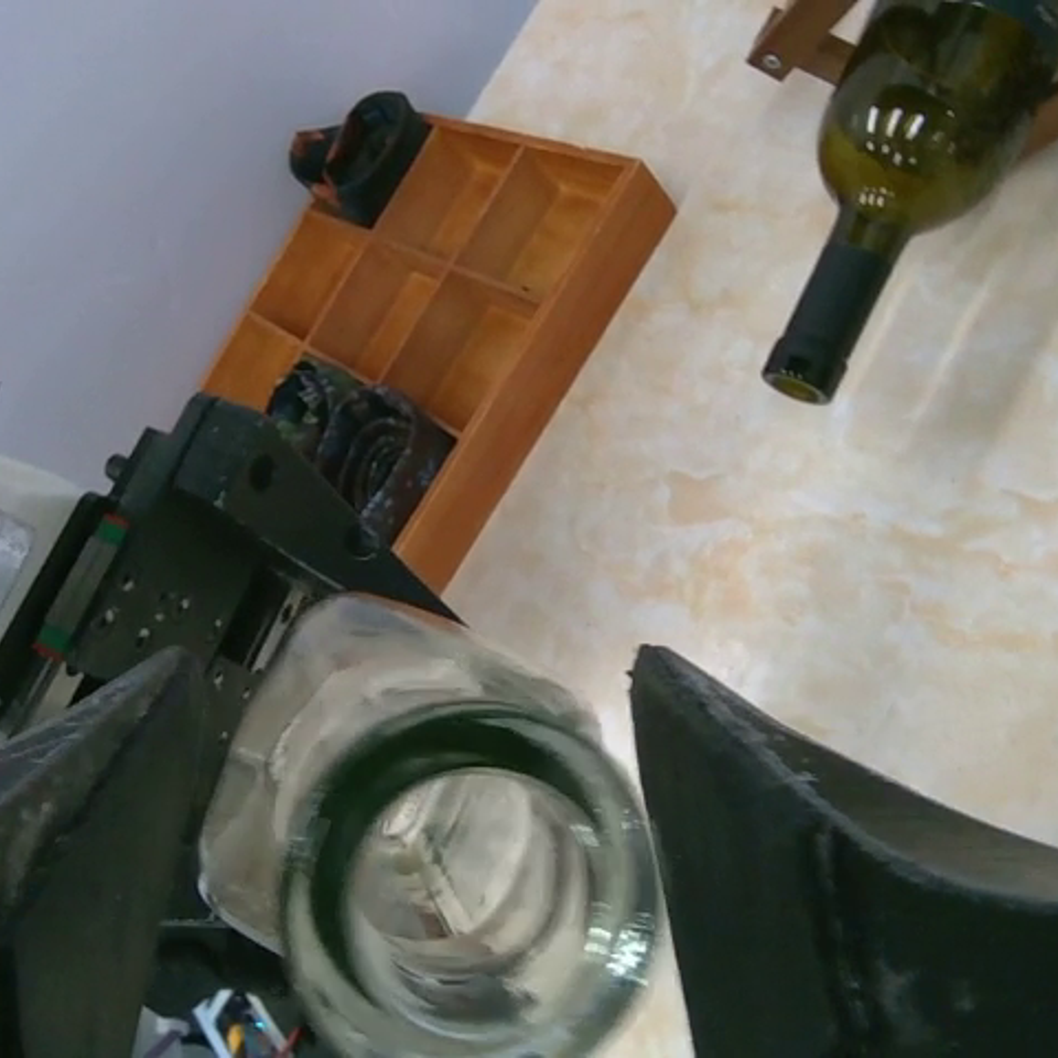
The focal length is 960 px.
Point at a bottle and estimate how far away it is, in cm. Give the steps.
Position in the image: (946, 82)
Endpoints: (819, 141), (964, 211)
Size in the image = sqrt((964 - 819)^2 + (211 - 141)^2) = 161 px
Actual size: about 6.2 cm
Depth = focal length * actual size / size in the image = 960 * 6.2 / 161 = 37.0 cm
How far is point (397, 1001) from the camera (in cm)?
14.6
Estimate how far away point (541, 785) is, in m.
0.15
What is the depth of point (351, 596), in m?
0.21
